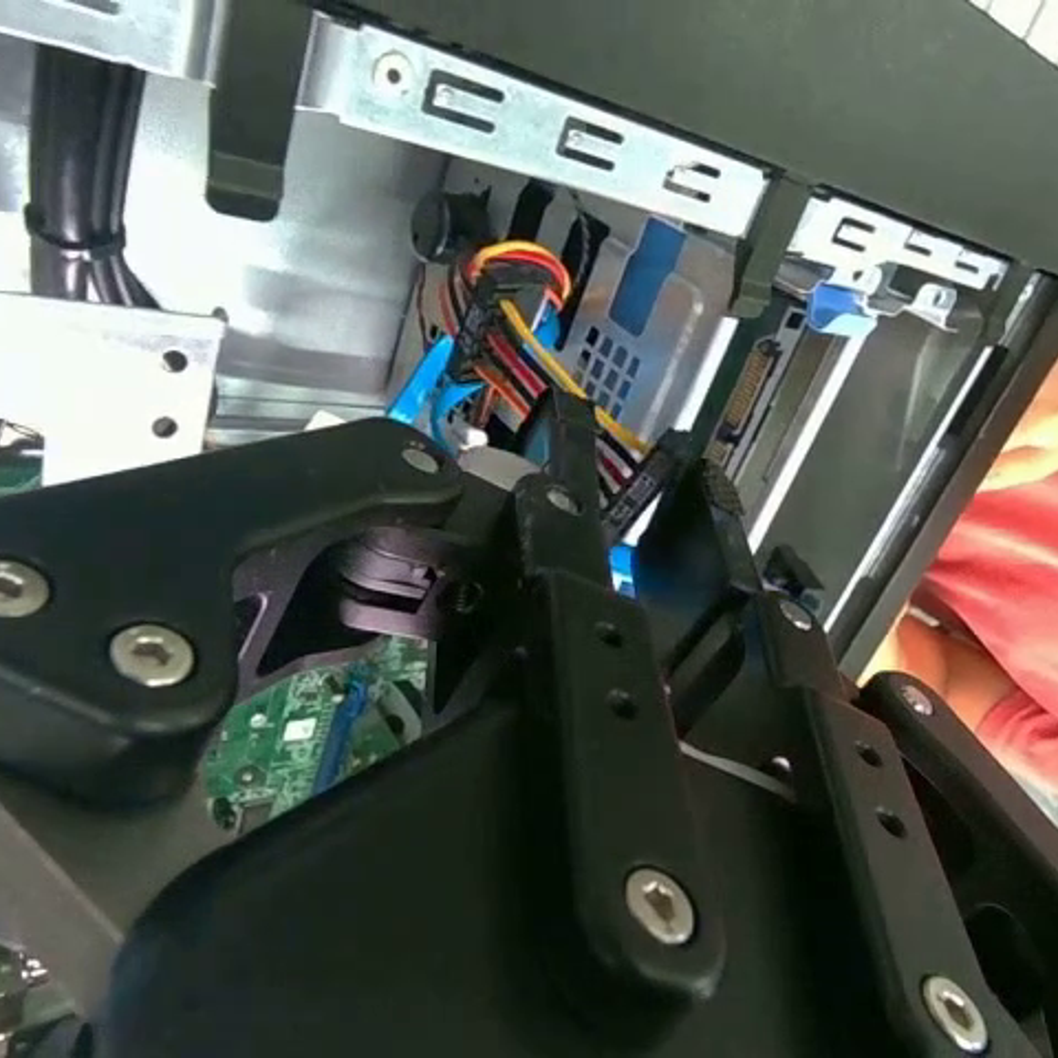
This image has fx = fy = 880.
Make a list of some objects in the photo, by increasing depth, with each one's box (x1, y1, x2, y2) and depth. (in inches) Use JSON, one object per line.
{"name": "silver metal bracket", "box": [300, 20, 765, 238], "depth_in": 4.3}
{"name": "black cable bundle", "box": [24, 46, 156, 309], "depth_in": 4.5}
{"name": "silver metal bracket", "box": [789, 196, 1007, 293], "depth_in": 6.9}
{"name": "green circuit board", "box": [205, 639, 428, 831], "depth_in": 15.3}

